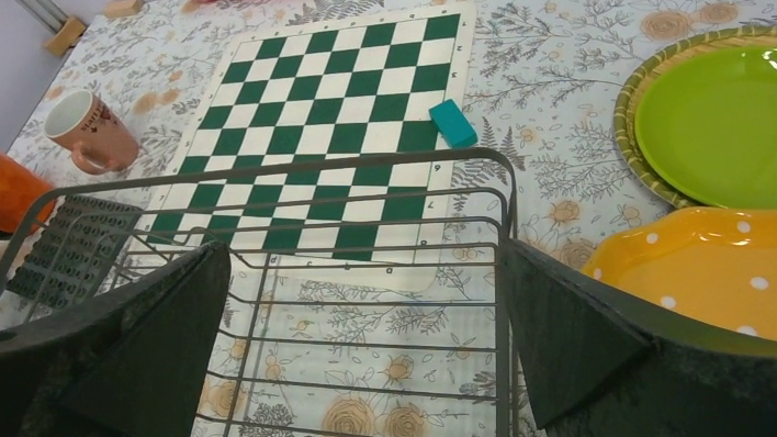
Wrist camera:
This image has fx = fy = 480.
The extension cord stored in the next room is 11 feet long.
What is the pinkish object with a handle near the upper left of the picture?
It is a mug lying on its side or tilted.
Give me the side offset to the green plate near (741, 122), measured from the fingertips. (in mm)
269 mm right
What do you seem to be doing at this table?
Handling a wire rack
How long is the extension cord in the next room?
11 feet
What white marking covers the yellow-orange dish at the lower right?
Dots
